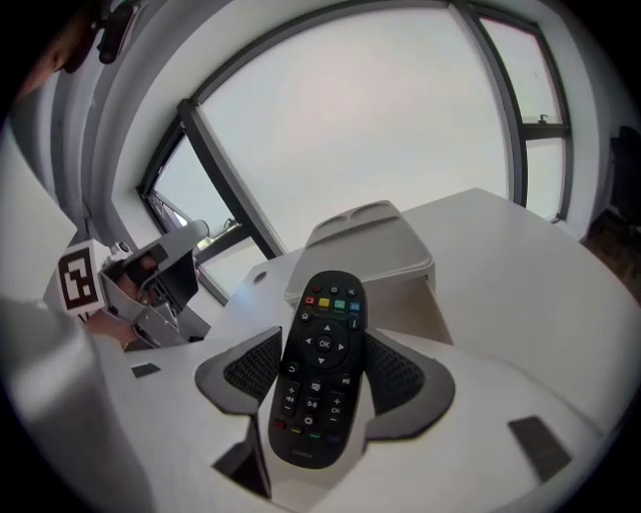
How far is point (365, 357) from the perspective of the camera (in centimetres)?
9.5

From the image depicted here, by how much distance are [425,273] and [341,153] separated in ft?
2.326

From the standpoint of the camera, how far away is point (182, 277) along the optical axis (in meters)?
0.158

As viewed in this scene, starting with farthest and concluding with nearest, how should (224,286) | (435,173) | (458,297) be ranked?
(224,286) > (435,173) > (458,297)

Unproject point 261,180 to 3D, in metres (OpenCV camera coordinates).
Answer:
(-0.332, -0.411, 0.752)

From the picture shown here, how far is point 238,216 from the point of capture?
0.796 meters

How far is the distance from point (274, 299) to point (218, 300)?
4.789 ft

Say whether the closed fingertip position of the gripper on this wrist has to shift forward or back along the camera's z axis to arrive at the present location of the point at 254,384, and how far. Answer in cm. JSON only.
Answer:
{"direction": "back", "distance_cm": 3.5}

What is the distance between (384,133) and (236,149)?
2.492 ft

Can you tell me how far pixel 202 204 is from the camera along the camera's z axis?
3.347 ft

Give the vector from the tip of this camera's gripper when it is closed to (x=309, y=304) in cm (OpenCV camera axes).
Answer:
(-0.2, -1.7, 0.3)

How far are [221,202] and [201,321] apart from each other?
137.0cm

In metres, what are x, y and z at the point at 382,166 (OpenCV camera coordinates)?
(0.293, -0.433, 0.649)

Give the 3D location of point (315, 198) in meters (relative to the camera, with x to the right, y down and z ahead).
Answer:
(-0.033, -0.302, 0.779)

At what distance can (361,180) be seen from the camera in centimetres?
70.0

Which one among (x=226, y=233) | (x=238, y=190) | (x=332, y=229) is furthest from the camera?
(x=226, y=233)

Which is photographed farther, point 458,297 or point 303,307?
point 458,297

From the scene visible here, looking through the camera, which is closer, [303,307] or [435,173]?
[303,307]

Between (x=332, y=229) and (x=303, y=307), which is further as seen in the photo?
(x=332, y=229)

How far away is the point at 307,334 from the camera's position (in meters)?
0.098

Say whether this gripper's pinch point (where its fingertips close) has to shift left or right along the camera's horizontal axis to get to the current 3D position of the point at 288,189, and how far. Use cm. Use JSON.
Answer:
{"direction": "left", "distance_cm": 17.2}

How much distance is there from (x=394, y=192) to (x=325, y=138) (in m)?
0.436

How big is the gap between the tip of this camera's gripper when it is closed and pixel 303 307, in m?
0.016

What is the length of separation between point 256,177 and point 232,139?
0.261 m

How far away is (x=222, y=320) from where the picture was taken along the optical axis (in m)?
0.394

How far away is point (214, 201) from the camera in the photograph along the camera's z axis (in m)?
0.987

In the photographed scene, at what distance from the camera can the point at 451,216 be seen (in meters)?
0.295
